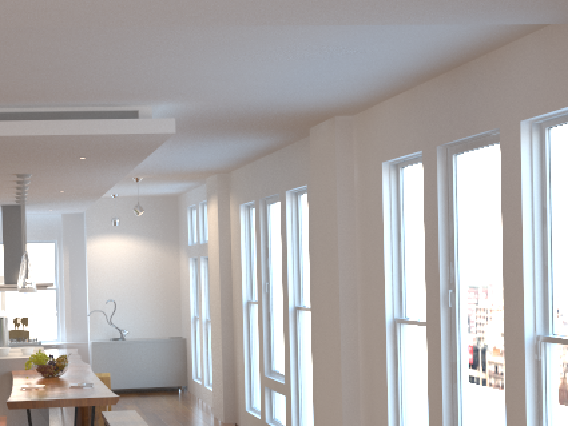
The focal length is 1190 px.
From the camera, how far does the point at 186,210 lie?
15.9m

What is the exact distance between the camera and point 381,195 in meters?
7.67

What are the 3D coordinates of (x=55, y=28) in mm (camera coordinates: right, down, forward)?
(-942, -760, 4891)

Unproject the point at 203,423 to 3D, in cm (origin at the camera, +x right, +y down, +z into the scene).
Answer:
(-86, 229, 1271)

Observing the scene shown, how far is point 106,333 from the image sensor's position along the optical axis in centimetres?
1635

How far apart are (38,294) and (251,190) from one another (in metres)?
6.23

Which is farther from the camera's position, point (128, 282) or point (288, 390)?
point (128, 282)

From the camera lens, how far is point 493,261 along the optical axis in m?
6.15

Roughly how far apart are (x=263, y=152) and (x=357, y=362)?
3.02m

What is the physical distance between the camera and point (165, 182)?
13.8 metres

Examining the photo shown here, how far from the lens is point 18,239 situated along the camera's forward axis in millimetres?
14076

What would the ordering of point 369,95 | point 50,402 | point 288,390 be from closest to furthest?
1. point 369,95
2. point 50,402
3. point 288,390

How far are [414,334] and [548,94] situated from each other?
234 cm

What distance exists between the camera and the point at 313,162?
883cm

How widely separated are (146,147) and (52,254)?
30.4ft

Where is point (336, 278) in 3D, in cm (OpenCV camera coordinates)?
(36, 46, 827)

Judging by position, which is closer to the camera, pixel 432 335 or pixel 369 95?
pixel 432 335

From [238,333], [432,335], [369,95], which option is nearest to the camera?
[432,335]

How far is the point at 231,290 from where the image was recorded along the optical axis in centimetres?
1279

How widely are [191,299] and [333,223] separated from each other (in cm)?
766

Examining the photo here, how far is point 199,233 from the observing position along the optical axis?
1484 cm

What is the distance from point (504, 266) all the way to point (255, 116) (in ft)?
8.97

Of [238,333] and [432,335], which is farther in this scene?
[238,333]
